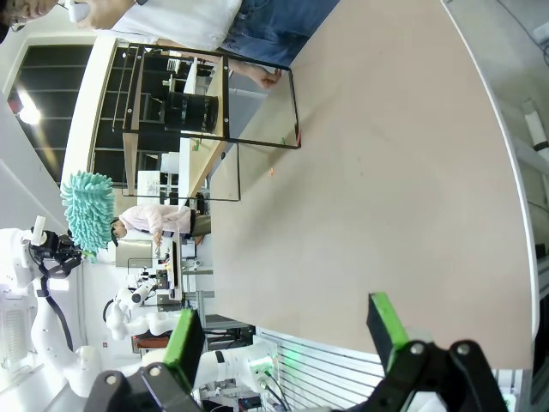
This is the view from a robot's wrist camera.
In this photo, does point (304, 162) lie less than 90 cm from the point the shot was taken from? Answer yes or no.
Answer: yes
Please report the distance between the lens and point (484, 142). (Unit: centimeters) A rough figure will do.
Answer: 26 cm
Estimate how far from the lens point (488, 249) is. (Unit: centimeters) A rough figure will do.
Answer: 25 cm
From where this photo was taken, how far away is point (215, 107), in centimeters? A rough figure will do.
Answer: 60 cm
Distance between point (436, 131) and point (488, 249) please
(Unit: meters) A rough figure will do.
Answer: 0.15 m
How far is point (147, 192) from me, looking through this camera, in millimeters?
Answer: 4934 mm
